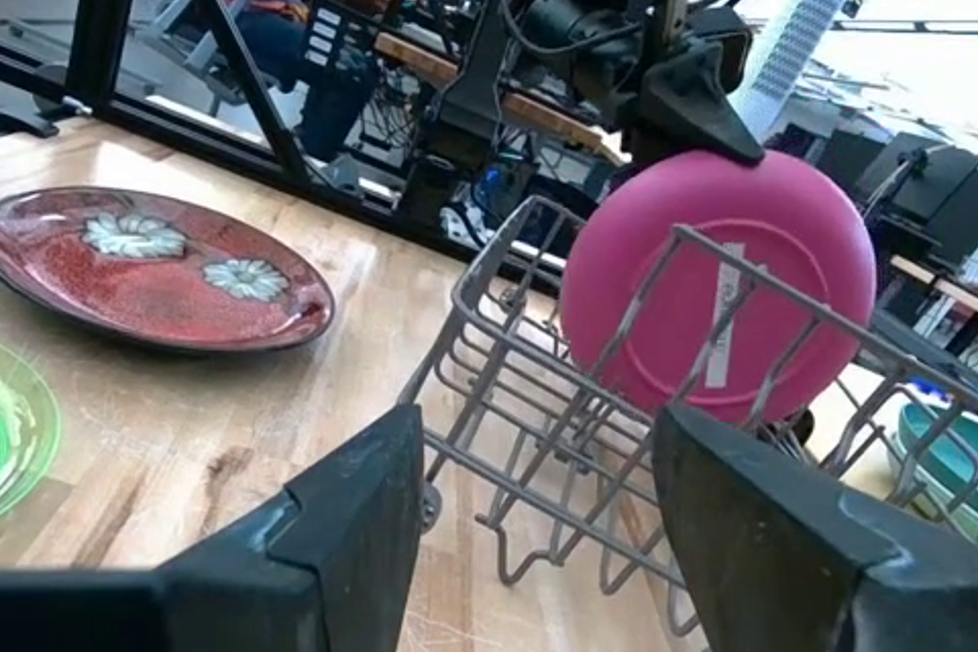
what's the side-to-side gap from the fingers to the dark plate at column 131, row 259
A: 234 mm right
B: 234 mm left
B

Suppose you drive the end effector forward by 670 mm. Would you still come up short of the dark plate at column 131, row 259?
A: No
B: Yes
A

